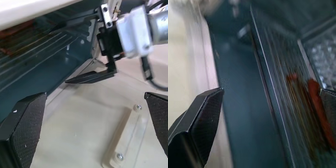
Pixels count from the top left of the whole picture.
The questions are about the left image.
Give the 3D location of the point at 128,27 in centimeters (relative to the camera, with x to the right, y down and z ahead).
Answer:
(5.4, -6.9, 17.8)

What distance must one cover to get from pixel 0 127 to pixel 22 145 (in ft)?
0.042

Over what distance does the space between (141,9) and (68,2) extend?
9.2cm

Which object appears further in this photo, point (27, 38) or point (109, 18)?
point (27, 38)

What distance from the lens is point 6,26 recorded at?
0.319ft

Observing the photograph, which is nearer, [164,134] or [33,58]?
[164,134]

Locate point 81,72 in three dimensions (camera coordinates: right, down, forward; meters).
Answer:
(-0.006, -0.025, 0.304)

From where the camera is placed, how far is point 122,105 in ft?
0.948

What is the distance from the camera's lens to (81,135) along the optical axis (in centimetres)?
23.3

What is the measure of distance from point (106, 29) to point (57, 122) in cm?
16.3

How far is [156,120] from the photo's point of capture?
9.0 centimetres

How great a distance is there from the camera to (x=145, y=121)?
27.0 centimetres

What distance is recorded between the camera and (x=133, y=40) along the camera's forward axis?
0.589 ft

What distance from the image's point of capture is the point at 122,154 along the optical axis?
0.728 ft

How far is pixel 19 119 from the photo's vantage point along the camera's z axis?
0.066m

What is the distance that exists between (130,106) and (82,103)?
0.318ft

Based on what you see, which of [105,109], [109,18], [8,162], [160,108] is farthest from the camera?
[105,109]
